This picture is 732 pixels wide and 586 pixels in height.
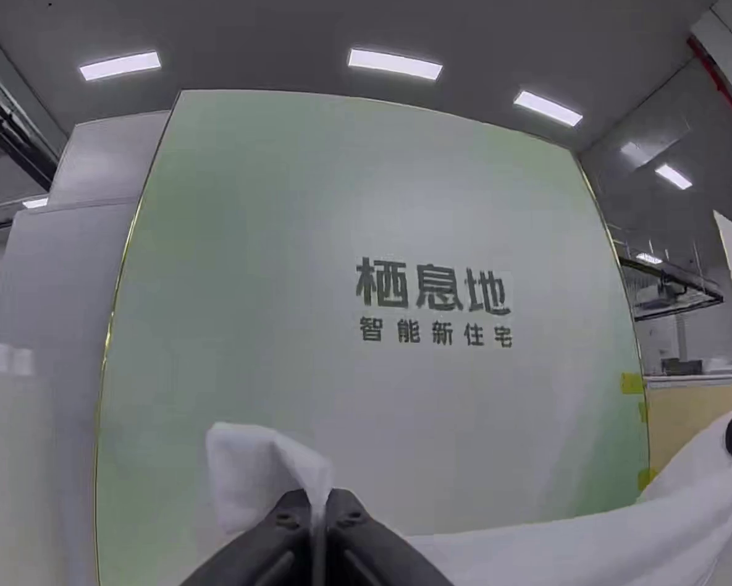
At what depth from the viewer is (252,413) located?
502 mm

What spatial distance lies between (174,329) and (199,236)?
19.0 cm

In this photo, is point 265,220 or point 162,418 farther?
point 265,220

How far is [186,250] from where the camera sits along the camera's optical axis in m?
0.586

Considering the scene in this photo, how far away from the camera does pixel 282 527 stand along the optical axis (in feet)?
0.253

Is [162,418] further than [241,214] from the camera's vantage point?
No

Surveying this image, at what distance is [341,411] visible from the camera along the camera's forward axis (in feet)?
1.732

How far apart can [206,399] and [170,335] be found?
0.409 feet

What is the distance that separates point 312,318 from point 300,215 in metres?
0.220

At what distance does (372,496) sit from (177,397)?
347 mm

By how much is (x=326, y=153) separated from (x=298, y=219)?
0.174 metres

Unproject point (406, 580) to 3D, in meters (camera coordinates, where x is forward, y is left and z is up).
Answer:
(0.057, -0.011, -0.059)

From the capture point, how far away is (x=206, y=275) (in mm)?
580

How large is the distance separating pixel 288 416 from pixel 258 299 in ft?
0.682

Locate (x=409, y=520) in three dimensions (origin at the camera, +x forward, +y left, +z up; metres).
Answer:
(0.476, -0.080, -0.354)

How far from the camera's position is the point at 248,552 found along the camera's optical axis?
0.064 meters

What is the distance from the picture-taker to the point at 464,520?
49.6cm

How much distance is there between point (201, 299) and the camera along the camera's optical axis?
55.8 centimetres

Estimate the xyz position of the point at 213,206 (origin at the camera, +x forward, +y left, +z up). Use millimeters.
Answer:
(639, 293, 180)

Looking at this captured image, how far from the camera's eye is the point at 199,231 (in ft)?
2.004
